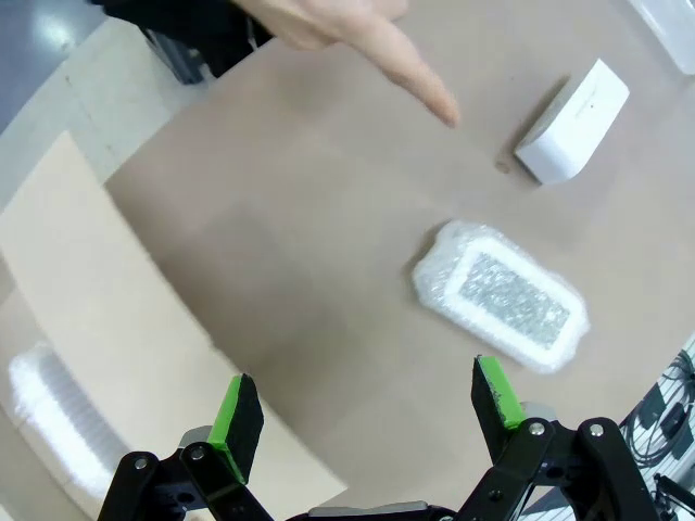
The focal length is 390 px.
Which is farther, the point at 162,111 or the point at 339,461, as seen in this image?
the point at 162,111

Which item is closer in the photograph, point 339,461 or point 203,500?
point 203,500

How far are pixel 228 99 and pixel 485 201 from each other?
264mm

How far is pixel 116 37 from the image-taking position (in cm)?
116.5

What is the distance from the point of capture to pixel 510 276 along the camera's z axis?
31.0 centimetres

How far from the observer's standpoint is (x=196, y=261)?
0.349 m

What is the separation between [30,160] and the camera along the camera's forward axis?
3.846 feet

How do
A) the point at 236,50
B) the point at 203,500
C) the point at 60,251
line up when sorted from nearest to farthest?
1. the point at 203,500
2. the point at 60,251
3. the point at 236,50

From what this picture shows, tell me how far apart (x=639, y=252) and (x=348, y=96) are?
36.8cm

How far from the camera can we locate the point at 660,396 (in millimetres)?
530

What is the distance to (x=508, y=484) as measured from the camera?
0.247ft

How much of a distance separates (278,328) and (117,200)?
8.08 inches

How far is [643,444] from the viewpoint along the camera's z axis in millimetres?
542

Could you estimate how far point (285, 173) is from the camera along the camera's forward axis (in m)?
0.347

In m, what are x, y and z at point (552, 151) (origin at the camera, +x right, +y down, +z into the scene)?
(0.174, -0.096, 0.292)

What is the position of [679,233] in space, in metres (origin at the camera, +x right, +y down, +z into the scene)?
(0.423, -0.039, 0.369)

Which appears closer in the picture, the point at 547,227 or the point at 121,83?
the point at 547,227

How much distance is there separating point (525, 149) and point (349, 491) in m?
0.383

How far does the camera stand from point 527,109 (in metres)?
0.352

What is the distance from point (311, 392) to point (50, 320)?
0.242m

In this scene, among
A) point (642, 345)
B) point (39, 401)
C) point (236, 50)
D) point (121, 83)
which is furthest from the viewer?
point (121, 83)

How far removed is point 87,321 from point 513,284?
0.337 meters

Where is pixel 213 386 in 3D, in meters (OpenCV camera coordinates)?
(-0.089, 0.082, 0.245)
